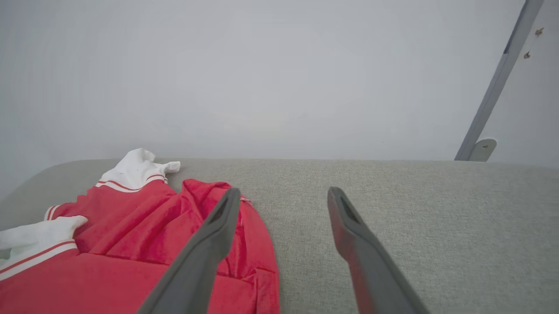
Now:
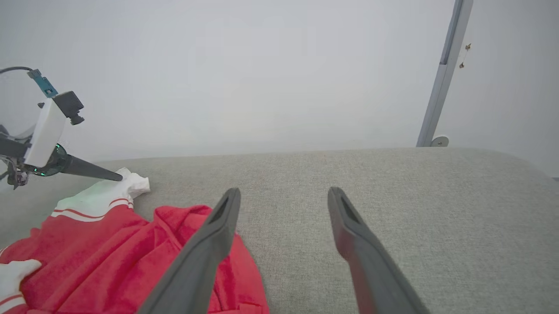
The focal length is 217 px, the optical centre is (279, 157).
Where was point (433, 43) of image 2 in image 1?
[496, 27]
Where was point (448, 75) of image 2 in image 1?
[508, 66]
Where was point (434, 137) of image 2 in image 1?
[479, 139]
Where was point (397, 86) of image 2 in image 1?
[442, 81]
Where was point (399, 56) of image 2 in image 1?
[450, 44]
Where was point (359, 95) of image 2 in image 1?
[394, 90]
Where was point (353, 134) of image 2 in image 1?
[382, 135]
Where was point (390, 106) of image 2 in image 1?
[431, 104]
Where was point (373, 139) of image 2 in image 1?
[405, 141]
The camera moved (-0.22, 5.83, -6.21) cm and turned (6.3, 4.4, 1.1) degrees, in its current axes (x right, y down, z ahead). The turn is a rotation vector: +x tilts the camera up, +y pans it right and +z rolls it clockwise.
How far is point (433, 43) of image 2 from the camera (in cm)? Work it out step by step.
Same point in image 1: (496, 27)
Lens distortion: too large to triangulate
Depth ≈ 41.5 cm
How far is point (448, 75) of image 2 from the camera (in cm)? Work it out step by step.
Same point in image 1: (508, 66)
Lens distortion: too large to triangulate
Depth ≈ 48.1 cm
